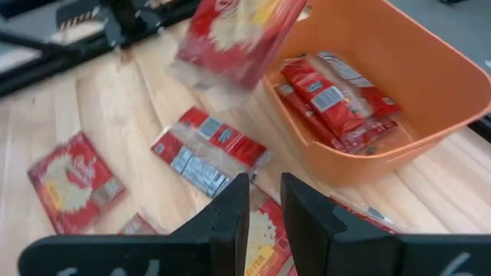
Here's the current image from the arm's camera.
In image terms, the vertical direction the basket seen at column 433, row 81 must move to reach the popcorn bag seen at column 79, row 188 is down.
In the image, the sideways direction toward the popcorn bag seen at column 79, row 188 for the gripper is left.
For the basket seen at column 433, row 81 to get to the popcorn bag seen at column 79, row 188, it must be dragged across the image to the left.
